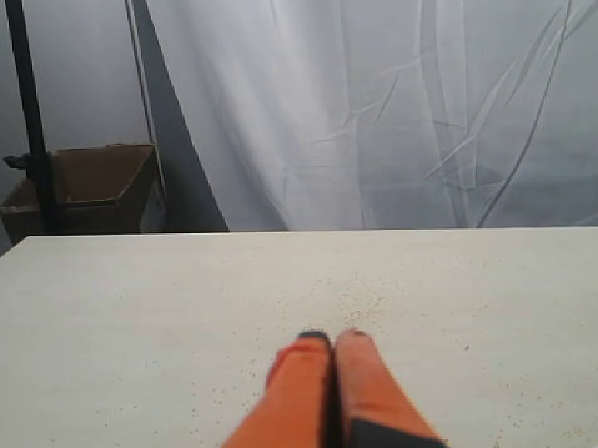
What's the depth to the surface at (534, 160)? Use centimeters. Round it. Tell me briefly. Roughly 84 centimeters.
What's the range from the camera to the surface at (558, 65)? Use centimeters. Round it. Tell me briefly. Looks like 79 centimeters.
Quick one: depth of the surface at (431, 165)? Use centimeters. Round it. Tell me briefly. Close to 87 centimeters.
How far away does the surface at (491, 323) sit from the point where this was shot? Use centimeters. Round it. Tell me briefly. Roughly 53 centimeters from the viewpoint.
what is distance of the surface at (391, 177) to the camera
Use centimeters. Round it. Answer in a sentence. It's roughly 89 centimeters from the lens.
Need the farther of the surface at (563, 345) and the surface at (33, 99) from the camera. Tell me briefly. The surface at (33, 99), by depth.
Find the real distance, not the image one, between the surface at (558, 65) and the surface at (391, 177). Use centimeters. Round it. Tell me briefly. approx 27 centimeters
